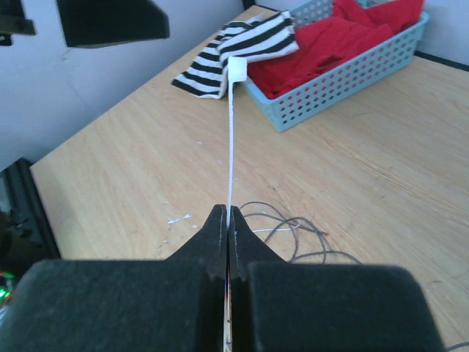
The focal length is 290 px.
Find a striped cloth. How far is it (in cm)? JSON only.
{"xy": [253, 39], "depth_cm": 54.2}
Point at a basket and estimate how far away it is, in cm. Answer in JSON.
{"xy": [286, 110], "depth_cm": 46.5}
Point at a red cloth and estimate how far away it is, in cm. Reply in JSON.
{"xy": [333, 40], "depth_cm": 51.0}
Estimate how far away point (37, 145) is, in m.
0.70
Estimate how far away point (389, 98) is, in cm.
48.0
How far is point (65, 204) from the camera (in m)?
0.56
